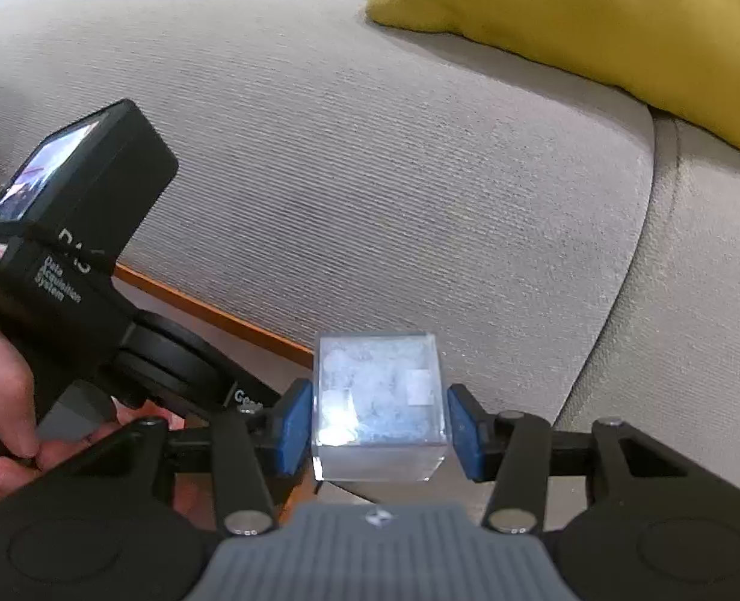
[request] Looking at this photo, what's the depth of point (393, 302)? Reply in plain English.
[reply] The photo places point (393, 302) at a depth of 24.5 cm.
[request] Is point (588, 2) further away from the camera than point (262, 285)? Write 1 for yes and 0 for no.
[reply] 0
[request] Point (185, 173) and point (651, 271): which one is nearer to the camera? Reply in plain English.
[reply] Between point (185, 173) and point (651, 271), the one more in the foreground is point (651, 271).
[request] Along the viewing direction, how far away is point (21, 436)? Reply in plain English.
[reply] Seen from the camera, point (21, 436) lies at a depth of 11.4 cm.
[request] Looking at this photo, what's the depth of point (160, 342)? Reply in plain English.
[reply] Point (160, 342) sits 13.9 cm from the camera.
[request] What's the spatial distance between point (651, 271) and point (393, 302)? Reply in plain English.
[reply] The distance separating point (651, 271) and point (393, 302) is roughly 14.4 cm.
